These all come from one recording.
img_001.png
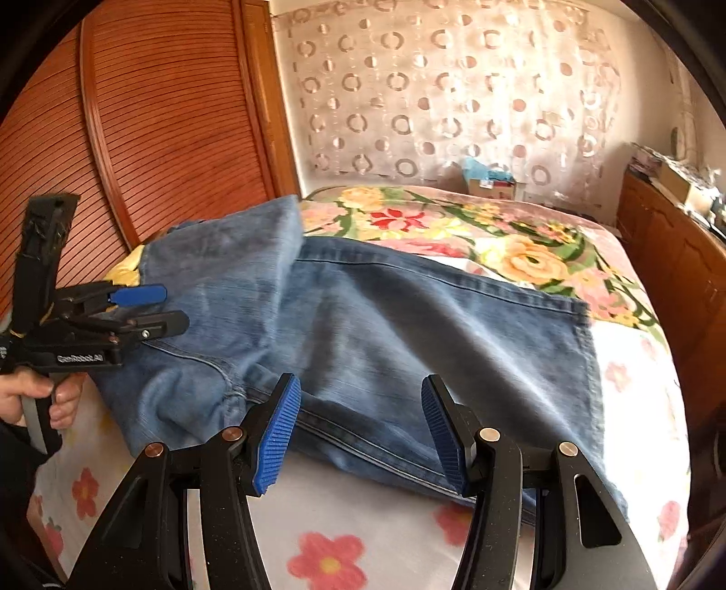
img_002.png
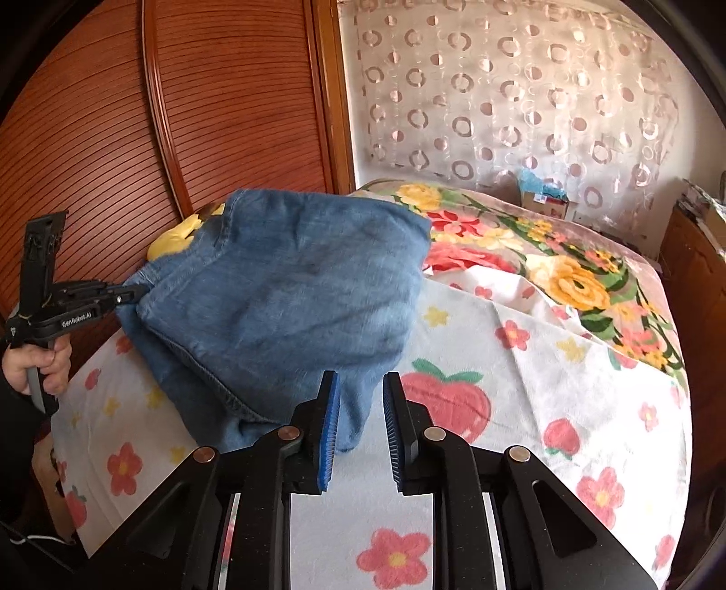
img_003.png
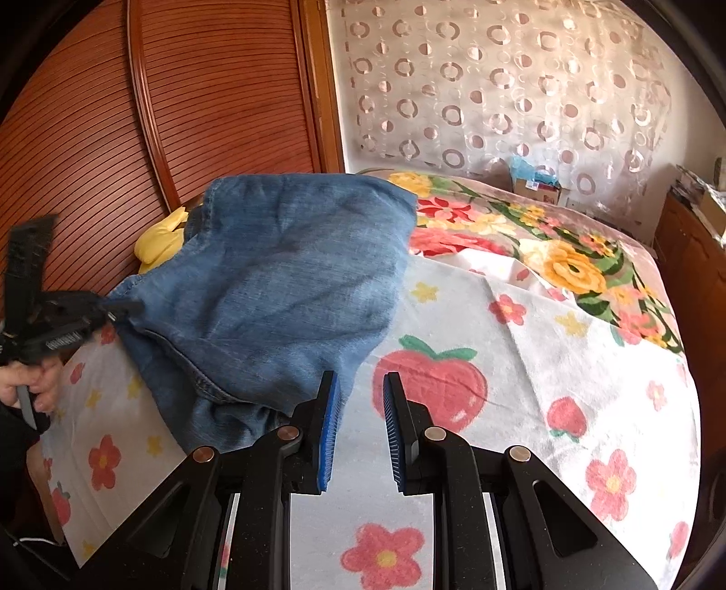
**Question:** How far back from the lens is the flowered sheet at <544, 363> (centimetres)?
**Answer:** 18.5 cm

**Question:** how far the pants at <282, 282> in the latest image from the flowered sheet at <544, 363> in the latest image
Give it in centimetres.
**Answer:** 22.0 cm

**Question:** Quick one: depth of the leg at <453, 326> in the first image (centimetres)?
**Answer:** 18.8 cm

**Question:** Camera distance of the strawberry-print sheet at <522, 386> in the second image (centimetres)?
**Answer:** 20.0 cm

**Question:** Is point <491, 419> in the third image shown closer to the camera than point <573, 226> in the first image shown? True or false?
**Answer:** True

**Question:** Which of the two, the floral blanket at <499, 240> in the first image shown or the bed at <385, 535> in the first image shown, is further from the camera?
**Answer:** The floral blanket

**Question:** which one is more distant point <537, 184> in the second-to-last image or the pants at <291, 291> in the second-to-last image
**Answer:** Point <537, 184> in the second-to-last image

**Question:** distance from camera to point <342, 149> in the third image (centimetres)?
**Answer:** 194.1 cm

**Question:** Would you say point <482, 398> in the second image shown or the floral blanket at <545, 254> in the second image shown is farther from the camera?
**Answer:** The floral blanket at <545, 254> in the second image shown

